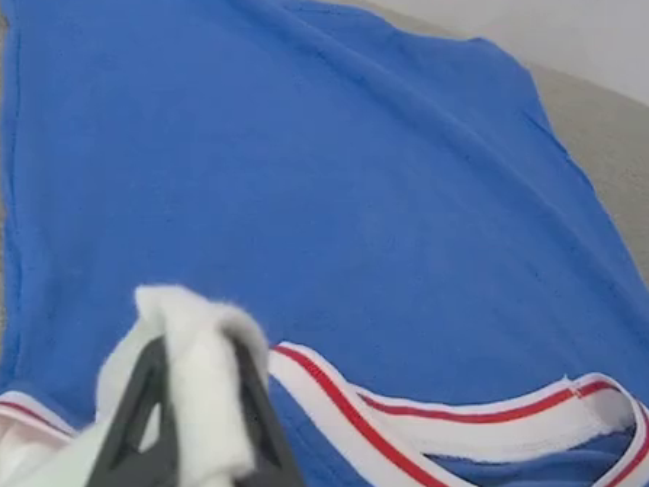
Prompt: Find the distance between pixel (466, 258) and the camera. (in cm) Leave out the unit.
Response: 35.0

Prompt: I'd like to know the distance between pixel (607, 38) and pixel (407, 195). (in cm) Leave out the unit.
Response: 57.1

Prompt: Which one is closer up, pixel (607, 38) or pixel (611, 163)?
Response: pixel (611, 163)

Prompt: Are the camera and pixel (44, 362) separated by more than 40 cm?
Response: nope

